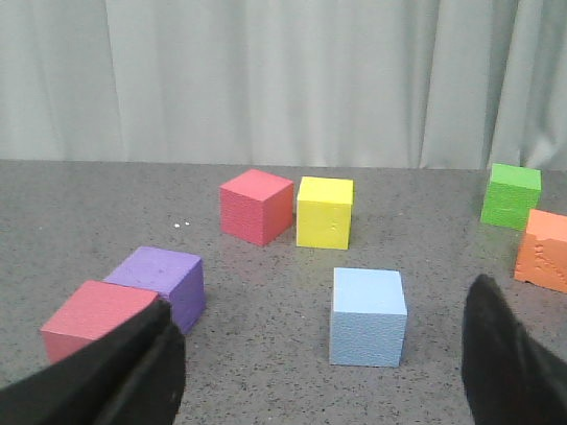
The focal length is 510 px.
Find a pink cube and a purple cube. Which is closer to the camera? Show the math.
Pink cube: pixel (256, 198), depth: about 55.5 cm
Purple cube: pixel (172, 274), depth: about 43.1 cm
Depths: 43.1 < 55.5
Closer: purple cube
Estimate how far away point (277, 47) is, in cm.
69.1
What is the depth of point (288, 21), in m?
0.675
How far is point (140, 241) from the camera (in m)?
0.577
